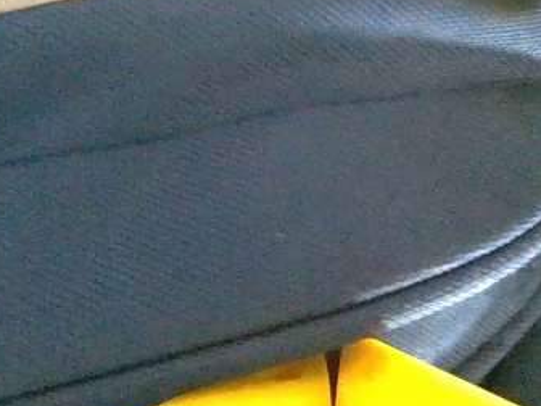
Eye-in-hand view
1. what depth is the spot at (406, 123) at
Tell me briefly.
Looks like 10.6cm.
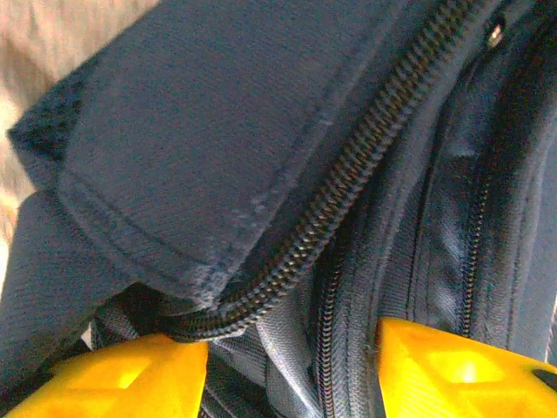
2. what depth is the zipper track at (331, 200) at
Tell me briefly.
Looks like 6.9cm.
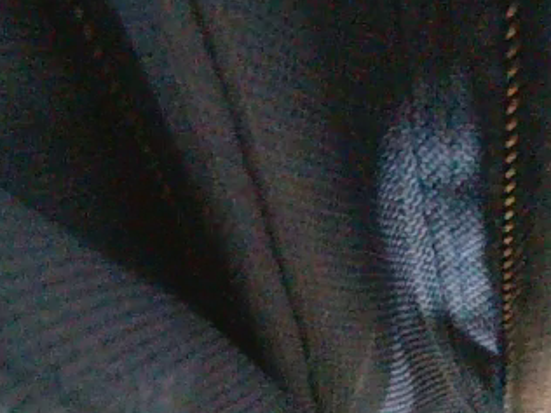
3. what depth is the student bag at (28, 349) at
Tell me briefly.
Looks like 5.1cm.
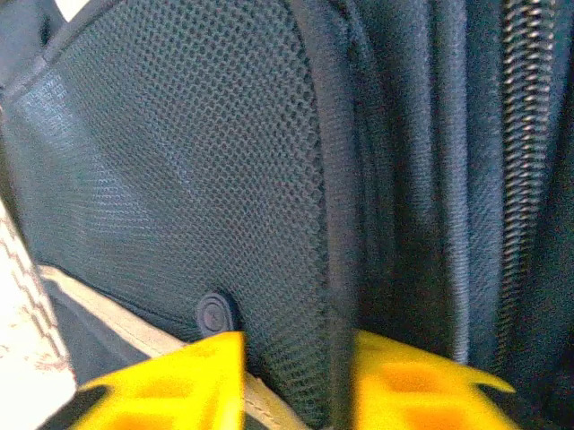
4. what depth is the spot at (396, 322) at
Tell me briefly.
Looks like 9.1cm.
